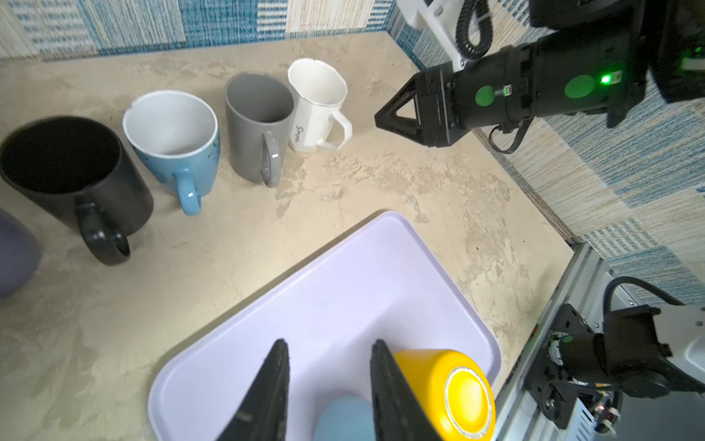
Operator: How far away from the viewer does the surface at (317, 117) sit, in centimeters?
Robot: About 33.7 centimeters.
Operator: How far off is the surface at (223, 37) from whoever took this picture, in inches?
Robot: The depth is 19.2 inches.
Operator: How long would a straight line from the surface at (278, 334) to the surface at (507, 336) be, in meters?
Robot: 0.362 meters
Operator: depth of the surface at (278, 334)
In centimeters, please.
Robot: Around 29.0 centimeters.
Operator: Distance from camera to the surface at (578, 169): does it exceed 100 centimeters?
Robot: No
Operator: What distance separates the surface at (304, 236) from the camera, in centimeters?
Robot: It's about 35.5 centimeters away.
